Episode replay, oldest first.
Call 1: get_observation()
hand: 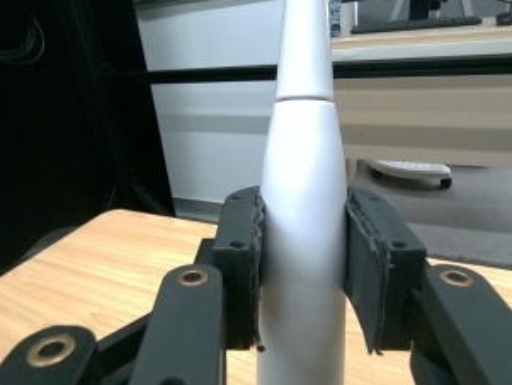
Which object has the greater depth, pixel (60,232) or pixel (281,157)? Pixel (60,232).
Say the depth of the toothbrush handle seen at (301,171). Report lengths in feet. ~0.3 feet.
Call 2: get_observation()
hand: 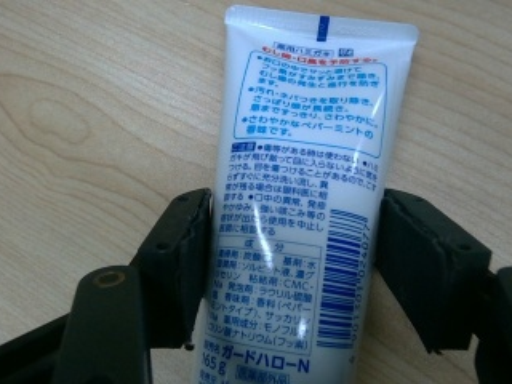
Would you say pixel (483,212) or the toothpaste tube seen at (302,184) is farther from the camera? Pixel (483,212).
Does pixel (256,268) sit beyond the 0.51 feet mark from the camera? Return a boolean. False
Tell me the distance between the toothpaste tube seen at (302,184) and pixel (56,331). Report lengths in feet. ~0.2 feet.
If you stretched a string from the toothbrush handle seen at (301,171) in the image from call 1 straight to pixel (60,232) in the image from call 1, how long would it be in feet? ~5.0 feet.
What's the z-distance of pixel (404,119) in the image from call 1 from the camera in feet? ~4.0 feet.
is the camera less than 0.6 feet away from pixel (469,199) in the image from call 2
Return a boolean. True
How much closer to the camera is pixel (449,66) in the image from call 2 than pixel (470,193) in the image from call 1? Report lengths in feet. 5.1 feet.
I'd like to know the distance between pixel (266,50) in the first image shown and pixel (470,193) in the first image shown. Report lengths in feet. ~3.7 feet.
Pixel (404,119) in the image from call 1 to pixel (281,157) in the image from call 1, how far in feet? ~4.1 feet.
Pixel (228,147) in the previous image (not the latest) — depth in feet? ~5.0 feet.
